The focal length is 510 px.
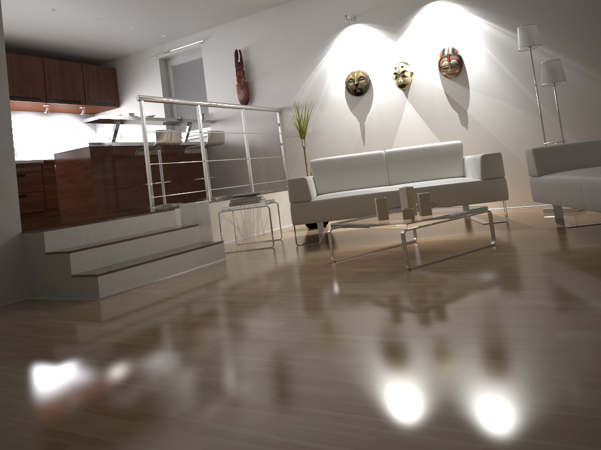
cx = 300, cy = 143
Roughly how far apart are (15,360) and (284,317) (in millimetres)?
1082

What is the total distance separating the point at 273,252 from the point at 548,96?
308 cm

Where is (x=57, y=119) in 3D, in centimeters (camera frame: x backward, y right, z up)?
(-787, -372, 36)

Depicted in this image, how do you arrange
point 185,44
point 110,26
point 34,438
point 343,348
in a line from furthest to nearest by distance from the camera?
point 185,44
point 110,26
point 343,348
point 34,438

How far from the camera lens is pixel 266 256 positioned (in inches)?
157

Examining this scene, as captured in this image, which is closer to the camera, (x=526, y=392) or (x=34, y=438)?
(x=526, y=392)

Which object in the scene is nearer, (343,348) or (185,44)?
(343,348)

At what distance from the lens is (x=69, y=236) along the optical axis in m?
3.55

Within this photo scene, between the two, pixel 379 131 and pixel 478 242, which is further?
pixel 379 131

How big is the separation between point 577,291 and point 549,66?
2.90 metres

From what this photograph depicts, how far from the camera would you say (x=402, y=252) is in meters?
3.42

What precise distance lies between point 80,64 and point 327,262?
19.0 feet

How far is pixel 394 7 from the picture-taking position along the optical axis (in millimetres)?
5809

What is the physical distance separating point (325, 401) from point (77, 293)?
2.42 meters

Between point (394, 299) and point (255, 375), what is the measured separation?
2.88ft

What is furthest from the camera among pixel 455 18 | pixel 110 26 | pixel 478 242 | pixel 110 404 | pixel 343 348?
pixel 110 26

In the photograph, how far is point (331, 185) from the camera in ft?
16.0

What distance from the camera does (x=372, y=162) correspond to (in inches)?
192

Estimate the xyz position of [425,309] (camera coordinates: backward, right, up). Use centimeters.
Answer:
(-203, 49, -66)

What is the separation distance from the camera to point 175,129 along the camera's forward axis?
25.3 feet

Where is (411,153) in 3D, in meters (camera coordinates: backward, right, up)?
(-4.87, 1.05, -0.10)

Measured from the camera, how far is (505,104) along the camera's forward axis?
522 centimetres

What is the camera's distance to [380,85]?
233 inches
